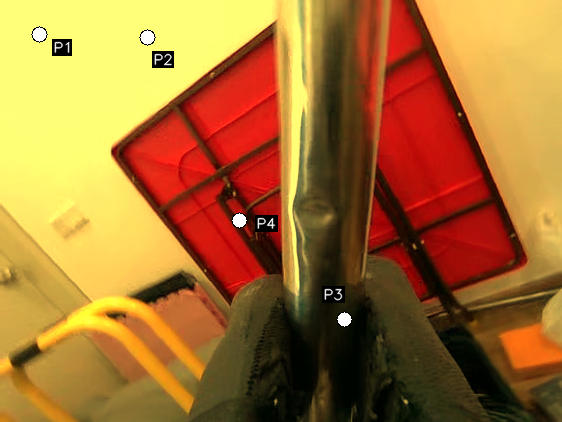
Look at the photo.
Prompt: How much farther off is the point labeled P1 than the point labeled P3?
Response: 900 mm

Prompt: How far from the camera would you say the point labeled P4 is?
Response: 1001 mm

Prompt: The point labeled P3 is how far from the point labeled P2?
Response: 1009 mm

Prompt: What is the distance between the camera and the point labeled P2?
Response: 903 mm

